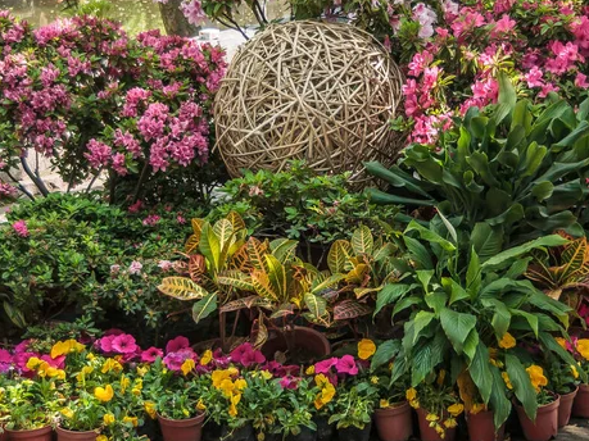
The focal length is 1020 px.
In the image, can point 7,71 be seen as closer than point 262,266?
No

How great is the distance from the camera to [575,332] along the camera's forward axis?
4690 millimetres

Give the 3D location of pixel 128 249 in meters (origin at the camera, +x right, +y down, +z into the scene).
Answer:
(-0.84, 0.15, 5.16)

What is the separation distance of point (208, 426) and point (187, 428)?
5.5 inches

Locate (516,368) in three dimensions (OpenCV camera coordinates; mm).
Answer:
(897, 599, 4142)

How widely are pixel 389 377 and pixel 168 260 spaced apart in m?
1.27

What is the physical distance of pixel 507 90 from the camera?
5.09 metres

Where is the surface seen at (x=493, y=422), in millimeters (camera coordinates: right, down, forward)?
(822, 836, 4241)

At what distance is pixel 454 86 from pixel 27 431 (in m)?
3.11

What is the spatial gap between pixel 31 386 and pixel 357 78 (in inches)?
93.5

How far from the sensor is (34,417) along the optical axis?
411 cm

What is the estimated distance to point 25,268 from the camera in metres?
4.75

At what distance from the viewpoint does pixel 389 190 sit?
5461 millimetres

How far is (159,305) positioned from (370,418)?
1145 millimetres

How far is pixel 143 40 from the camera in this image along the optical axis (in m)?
6.22

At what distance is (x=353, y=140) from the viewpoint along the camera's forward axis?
5.45m

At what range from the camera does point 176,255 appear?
16.6 feet

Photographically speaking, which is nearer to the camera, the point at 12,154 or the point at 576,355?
the point at 576,355

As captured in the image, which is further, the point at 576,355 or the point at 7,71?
the point at 7,71

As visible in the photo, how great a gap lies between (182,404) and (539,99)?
8.84 ft

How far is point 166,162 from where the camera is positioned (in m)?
5.53
